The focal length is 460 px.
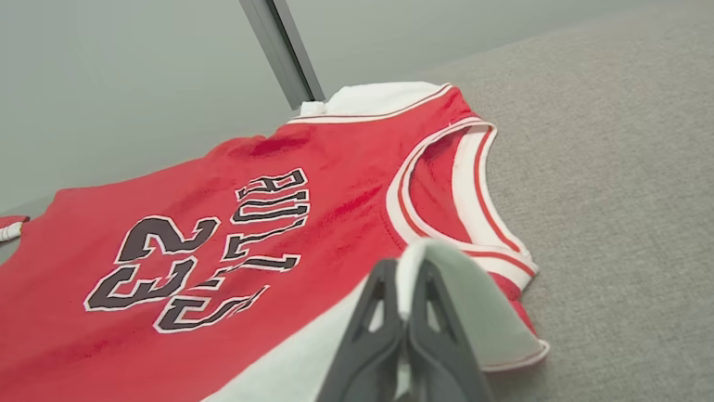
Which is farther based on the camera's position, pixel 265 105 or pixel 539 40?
pixel 265 105

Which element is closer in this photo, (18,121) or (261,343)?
(261,343)

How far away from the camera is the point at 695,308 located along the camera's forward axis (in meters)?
0.181

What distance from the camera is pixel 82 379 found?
25.9cm

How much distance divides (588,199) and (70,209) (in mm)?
447

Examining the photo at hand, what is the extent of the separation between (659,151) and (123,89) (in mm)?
813

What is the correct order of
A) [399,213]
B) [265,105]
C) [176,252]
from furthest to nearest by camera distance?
1. [265,105]
2. [176,252]
3. [399,213]

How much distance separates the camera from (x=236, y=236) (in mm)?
321

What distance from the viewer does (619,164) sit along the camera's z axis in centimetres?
25.8

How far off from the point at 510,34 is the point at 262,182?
0.548 m

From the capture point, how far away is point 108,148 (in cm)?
88.2

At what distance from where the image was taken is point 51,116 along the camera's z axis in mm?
853

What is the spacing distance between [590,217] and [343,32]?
60.8 cm

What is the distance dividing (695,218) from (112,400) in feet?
1.022

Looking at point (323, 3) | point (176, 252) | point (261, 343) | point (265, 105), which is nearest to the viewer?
point (261, 343)

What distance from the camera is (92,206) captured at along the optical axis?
1.440 ft

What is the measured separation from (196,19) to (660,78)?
0.665 meters

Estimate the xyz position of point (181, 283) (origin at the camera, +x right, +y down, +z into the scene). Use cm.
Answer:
(-11.2, 5.3, 30.1)

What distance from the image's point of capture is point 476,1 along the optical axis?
28.09 inches

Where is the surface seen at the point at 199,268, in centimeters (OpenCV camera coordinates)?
(-10.3, 4.5, 30.8)

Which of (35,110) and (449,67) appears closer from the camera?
(449,67)

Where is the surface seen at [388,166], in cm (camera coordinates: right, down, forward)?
(2.2, -2.4, 32.0)

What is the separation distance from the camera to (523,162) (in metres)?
0.287
